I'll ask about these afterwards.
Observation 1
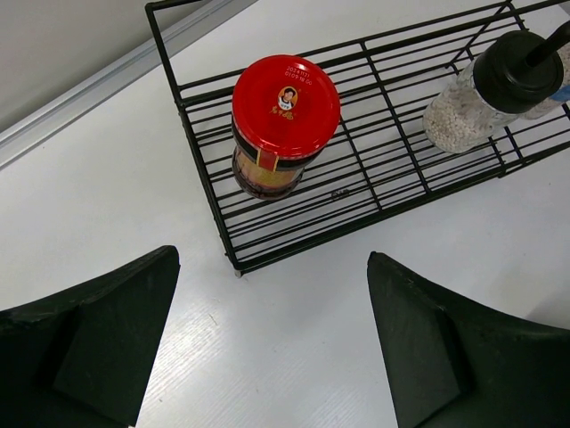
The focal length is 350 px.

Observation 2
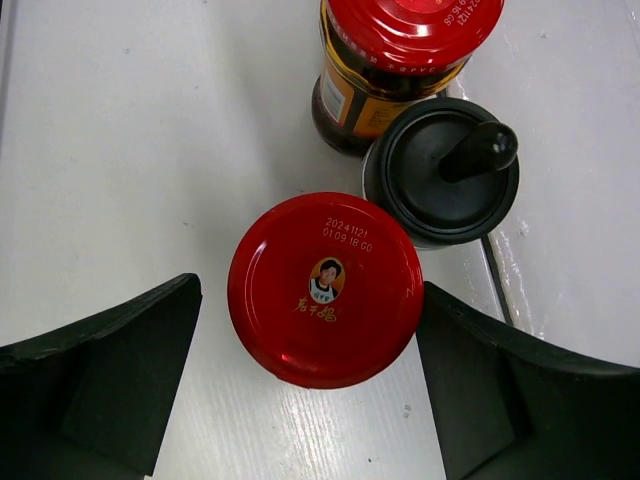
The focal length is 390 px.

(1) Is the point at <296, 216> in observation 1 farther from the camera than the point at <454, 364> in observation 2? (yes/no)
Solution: Yes
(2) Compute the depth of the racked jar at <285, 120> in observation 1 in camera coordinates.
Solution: 0.206 m
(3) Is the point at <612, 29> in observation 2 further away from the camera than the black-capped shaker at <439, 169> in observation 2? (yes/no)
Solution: Yes
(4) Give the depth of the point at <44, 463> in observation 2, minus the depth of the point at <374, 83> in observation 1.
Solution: -0.460 m
